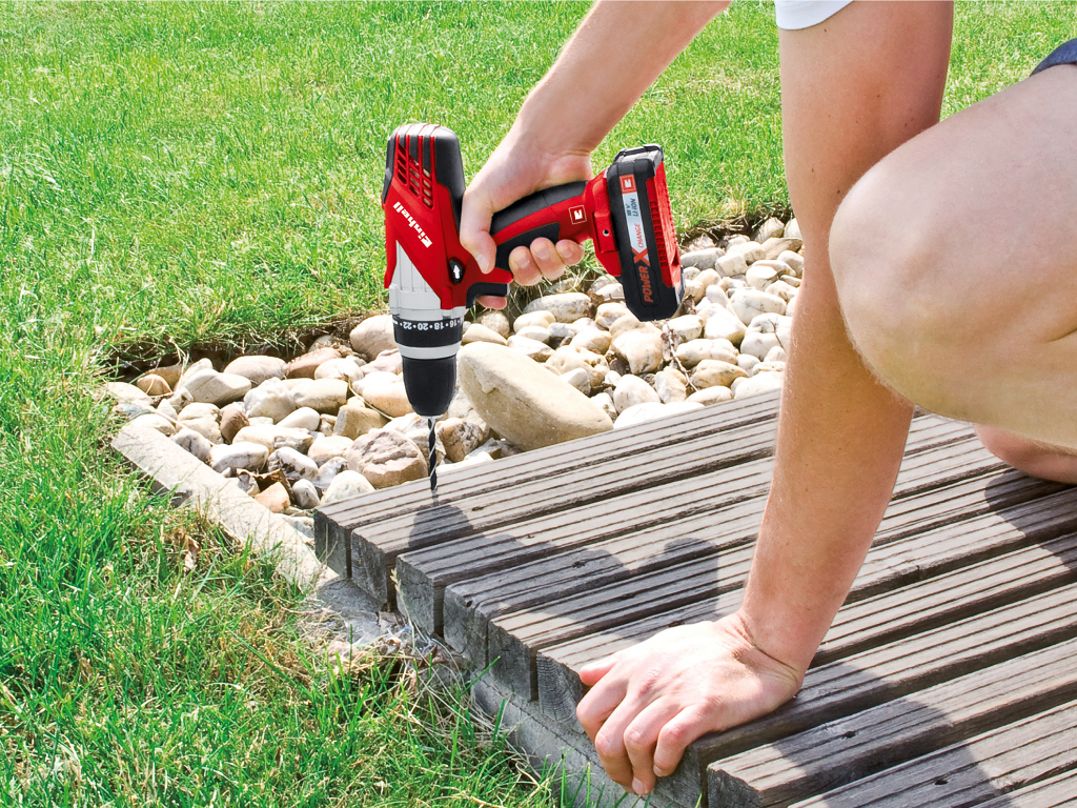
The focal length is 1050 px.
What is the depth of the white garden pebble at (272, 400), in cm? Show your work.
Edges: (243, 405), (294, 405)
Physical size ≈ 13.7 cm
Apparent size = 294 - 243 = 51 px
Distance from the camera = focal length × physical size / apparent size = 1050 × 13.7 / 51 = 282.1 cm
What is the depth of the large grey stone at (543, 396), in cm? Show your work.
Edges: (462, 346), (591, 435)
Physical size ≈ 39.0 cm
Apparent size = √((591 - 462)² + (435 - 346)²) = 157 px
Distance from the camera = focal length × physical size / apparent size = 1050 × 39.0 / 157 = 260.8 cm
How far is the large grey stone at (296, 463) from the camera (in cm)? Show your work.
Edges: (271, 454), (315, 478)
Physical size ≈ 12.3 cm
Apparent size = √((315 - 271)² + (478 - 454)²) = 50 px
Distance from the camera = focal length × physical size / apparent size = 1050 × 12.3 / 50 = 258.3 cm
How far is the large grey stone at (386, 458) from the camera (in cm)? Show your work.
Edges: (345, 457), (424, 457)
Physical size ≈ 18.9 cm
Apparent size = 424 - 345 = 79 px
Distance from the camera = focal length × physical size / apparent size = 1050 × 18.9 / 79 = 251.2 cm
